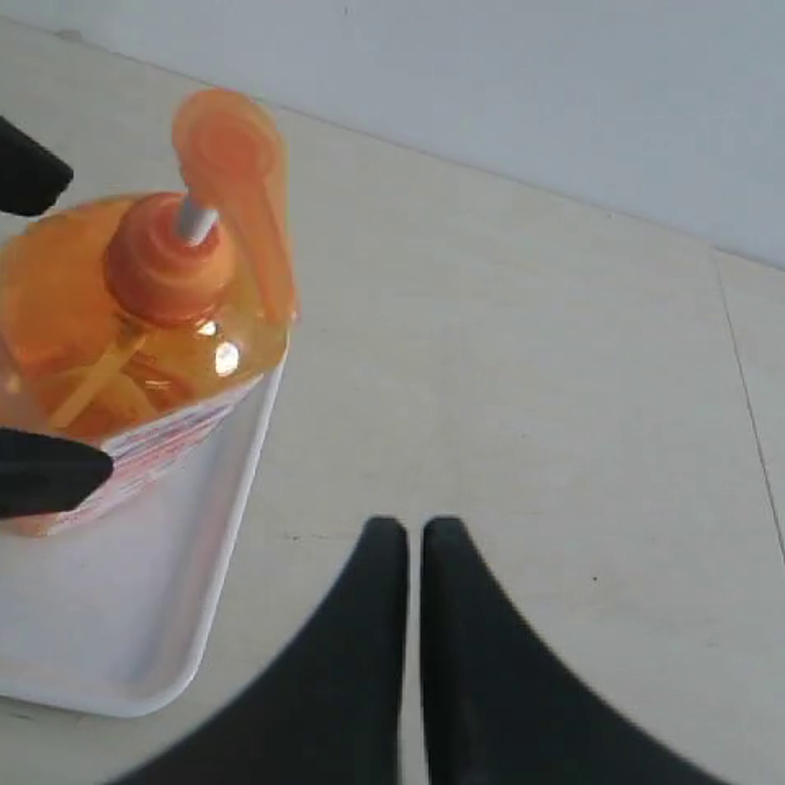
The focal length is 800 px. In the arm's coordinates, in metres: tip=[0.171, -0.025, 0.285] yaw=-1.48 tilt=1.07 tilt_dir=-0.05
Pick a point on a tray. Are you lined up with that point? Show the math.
Tray: pixel (90, 617)
Spot straight below the gripper: below the picture
Offset right in the picture: about -0.083 m
Offset up in the picture: about 0.100 m
Picture right, in the arm's axes = (cos(yaw), sin(yaw)) = (cos(-1.48), sin(-1.48)) = (0.091, -0.996)
Picture up, in the arm's axes = (-sin(yaw), cos(yaw)) = (0.996, 0.091)
Move = offset right * picture right + offset up * picture up = -0.083 * (0.091, -0.996) + 0.100 * (0.996, 0.091) = (0.092, 0.092) m
Target = tip + move = (0.171, -0.025) + (0.092, 0.092) = (0.263, 0.067) m
Distance to move = sqrt(0.092^2 + 0.092^2) = 0.130 m
Lined up (within 0.02 m)? 0.130 >= 0.02, so no
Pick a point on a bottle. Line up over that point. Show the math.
Bottle: pixel (133, 314)
Spot straight below the gripper: below the picture
Offset right in the picture: about -0.072 m
Offset up in the picture: about 0.130 m
Picture right, in the arm's axes = (cos(yaw), sin(yaw)) = (cos(-1.48), sin(-1.48)) = (0.091, -0.996)
Picture up, in the arm's axes = (-sin(yaw), cos(yaw)) = (0.996, 0.091)
Move = offset right * picture right + offset up * picture up = -0.072 * (0.091, -0.996) + 0.130 * (0.996, 0.091) = (0.123, 0.084) m
Target = tip + move = (0.171, -0.025) + (0.123, 0.084) = (0.294, 0.059) m
Distance to move = sqrt(0.123^2 + 0.084^2) = 0.149 m
Lined up before moving (within 0.02 m)? 0.149 >= 0.02, so no
